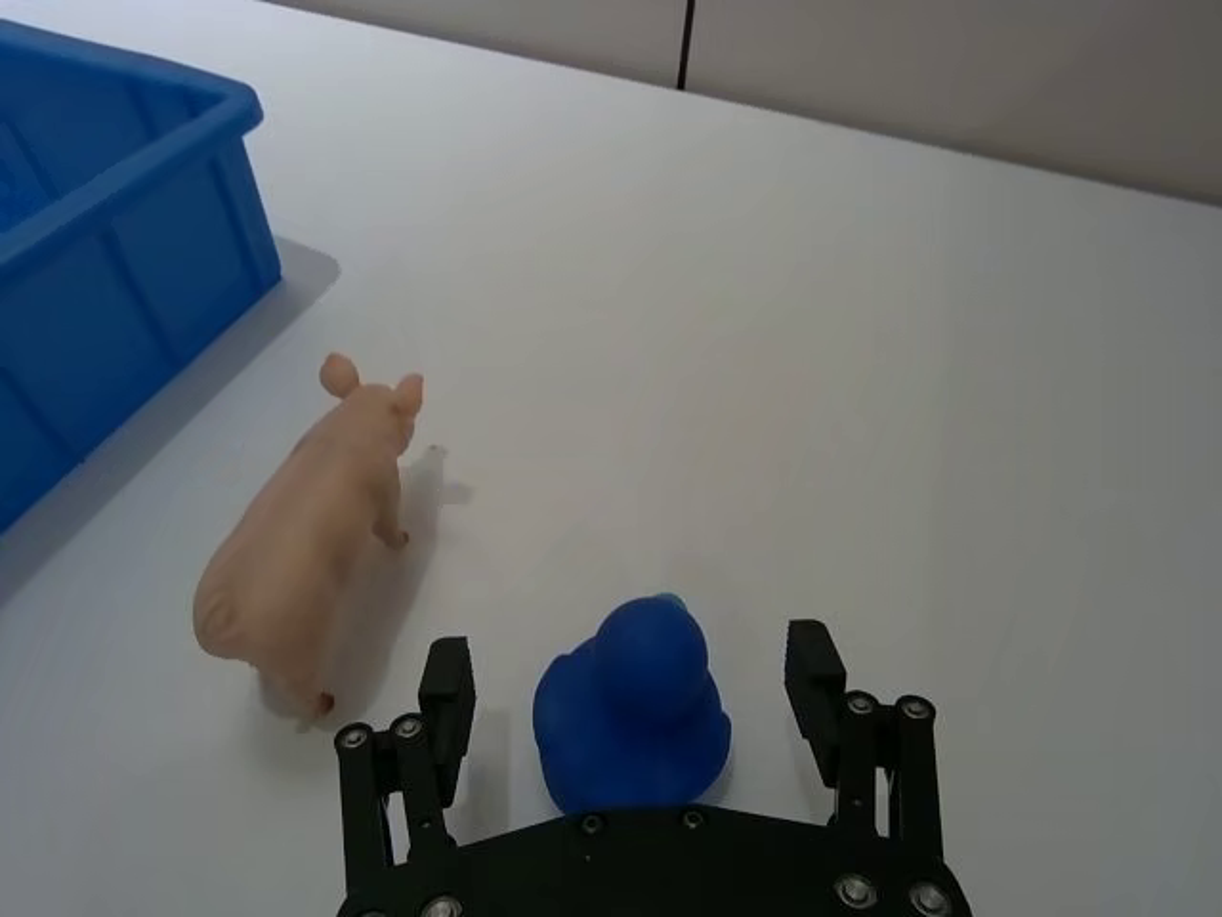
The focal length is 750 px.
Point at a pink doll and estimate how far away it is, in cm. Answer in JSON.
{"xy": [306, 554], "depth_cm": 16.5}
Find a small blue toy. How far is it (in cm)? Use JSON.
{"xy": [634, 723], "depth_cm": 15.5}
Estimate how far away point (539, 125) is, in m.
0.393
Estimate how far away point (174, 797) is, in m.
0.175
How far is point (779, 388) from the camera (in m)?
0.275
